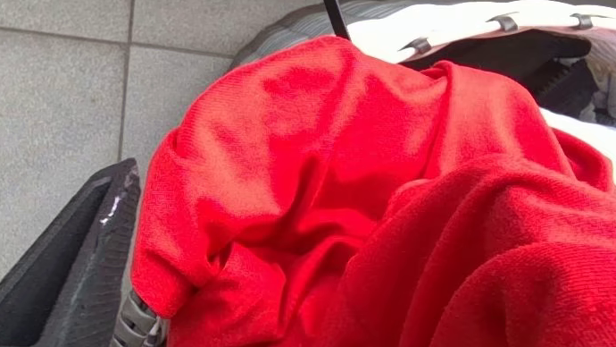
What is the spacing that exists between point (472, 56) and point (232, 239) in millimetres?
195

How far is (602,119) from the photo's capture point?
0.405 metres

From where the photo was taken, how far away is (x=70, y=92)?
1.810 ft

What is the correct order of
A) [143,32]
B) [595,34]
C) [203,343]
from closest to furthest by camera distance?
[203,343] < [595,34] < [143,32]

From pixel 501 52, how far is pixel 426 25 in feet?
0.250

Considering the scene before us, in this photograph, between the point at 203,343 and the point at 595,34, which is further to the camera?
the point at 595,34

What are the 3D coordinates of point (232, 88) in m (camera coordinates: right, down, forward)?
(-0.028, -0.031, 0.215)

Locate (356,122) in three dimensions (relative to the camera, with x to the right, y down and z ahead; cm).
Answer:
(1.8, -1.9, 22.3)

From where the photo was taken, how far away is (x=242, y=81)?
0.218m

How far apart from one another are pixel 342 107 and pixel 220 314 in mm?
88

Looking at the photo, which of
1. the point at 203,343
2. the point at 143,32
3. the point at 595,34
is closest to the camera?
the point at 203,343

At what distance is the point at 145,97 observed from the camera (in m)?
0.576

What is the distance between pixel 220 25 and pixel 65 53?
5.92 inches

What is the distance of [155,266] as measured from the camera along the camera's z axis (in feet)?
0.619

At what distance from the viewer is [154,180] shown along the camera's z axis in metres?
0.195

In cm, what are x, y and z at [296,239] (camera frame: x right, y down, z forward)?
(-0.4, 2.4, 21.3)

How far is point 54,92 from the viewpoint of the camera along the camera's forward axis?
1.794 feet

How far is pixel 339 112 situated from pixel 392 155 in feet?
0.083

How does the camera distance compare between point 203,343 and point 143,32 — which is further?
point 143,32

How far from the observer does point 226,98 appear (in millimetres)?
213

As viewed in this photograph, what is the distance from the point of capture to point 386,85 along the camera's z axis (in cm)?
22.7

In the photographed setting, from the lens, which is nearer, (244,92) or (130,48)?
(244,92)
